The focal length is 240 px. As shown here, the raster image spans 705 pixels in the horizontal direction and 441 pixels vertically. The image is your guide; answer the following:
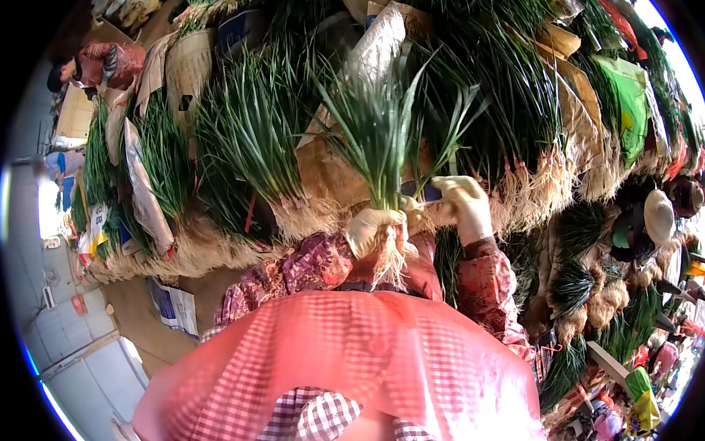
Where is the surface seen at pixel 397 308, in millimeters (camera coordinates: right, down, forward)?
(49, 97, 243)

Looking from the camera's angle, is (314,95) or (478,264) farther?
(314,95)

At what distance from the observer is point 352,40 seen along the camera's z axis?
48.6cm

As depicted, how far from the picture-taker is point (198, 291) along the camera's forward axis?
4.966ft

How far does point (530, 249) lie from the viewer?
1.137 metres

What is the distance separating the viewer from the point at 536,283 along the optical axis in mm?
1155

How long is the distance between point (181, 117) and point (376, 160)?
705mm

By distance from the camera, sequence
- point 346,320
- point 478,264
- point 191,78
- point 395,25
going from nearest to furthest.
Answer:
point 346,320, point 478,264, point 395,25, point 191,78

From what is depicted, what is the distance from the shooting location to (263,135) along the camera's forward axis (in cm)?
46.8

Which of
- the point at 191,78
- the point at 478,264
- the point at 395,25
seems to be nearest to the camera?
the point at 478,264

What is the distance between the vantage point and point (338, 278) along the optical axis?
362mm

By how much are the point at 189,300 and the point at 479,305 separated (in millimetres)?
2081

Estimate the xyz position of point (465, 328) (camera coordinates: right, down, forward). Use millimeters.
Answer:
(128, 123, 225)

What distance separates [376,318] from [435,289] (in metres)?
0.345

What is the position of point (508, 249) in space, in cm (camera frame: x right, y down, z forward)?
(84.9, 15.8, 107.0)

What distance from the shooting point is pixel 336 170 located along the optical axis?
503 mm

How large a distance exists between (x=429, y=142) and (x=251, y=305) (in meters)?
0.496

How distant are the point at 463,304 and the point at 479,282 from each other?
0.061m

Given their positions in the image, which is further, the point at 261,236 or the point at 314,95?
the point at 261,236

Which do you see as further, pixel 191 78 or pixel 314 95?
pixel 191 78

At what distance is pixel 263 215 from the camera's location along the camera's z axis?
0.603 metres

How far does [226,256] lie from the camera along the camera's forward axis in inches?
32.58

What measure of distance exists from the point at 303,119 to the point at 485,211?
0.424 meters
